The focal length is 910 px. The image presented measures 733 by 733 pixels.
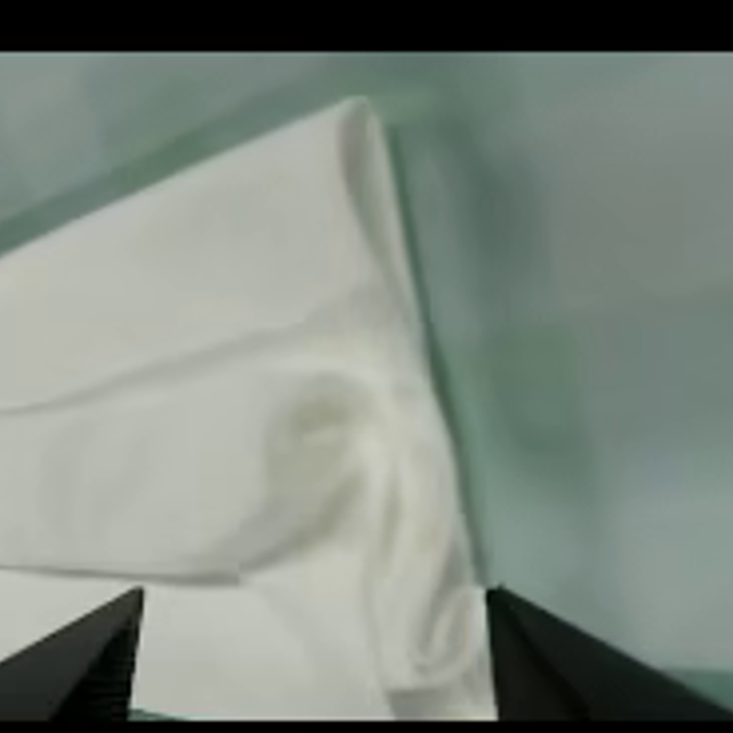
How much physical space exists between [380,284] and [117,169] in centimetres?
9.4

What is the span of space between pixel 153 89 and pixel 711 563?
0.179 m

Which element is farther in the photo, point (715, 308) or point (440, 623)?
point (440, 623)

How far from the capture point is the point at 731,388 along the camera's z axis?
18.1cm

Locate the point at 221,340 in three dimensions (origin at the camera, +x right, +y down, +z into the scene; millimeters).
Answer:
(-41, -7, 258)

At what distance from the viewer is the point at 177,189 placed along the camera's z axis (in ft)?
0.822

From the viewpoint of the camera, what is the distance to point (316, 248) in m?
0.227

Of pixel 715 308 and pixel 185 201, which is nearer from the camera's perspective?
pixel 715 308

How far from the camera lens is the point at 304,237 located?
0.747 ft

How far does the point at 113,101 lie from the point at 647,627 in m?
0.194

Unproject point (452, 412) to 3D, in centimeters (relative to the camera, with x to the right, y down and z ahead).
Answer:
(2.1, 1.1, 22.1)

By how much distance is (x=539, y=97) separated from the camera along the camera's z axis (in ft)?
0.601

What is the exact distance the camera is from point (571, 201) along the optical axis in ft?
0.610

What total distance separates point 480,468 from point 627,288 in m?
0.059

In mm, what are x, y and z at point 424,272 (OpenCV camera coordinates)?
(13, -21, 212)

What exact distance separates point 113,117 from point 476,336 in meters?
0.123

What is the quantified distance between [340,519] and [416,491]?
31 mm

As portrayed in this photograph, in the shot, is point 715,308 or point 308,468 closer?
point 715,308

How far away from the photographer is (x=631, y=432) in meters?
0.195

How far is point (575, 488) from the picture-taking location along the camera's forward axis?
20.8cm

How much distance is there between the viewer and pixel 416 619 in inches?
9.75
